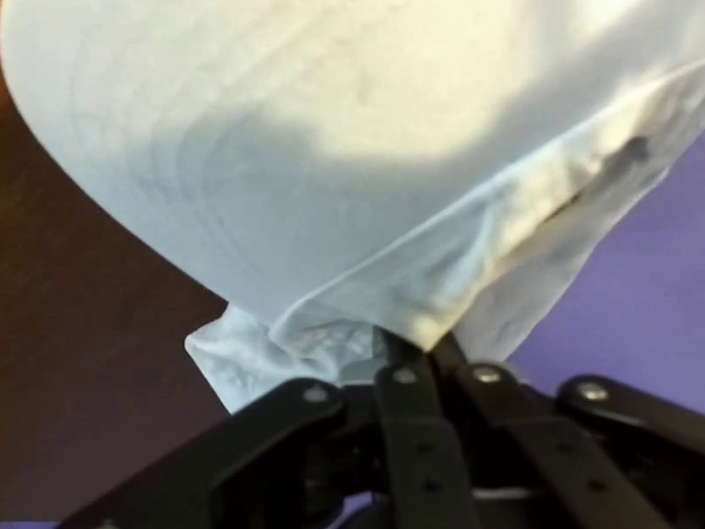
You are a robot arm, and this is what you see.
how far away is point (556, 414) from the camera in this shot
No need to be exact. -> Point (556, 414) sits about 5 inches away.
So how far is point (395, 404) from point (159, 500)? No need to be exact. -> 2 inches
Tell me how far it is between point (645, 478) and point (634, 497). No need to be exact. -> Around 1 inch.
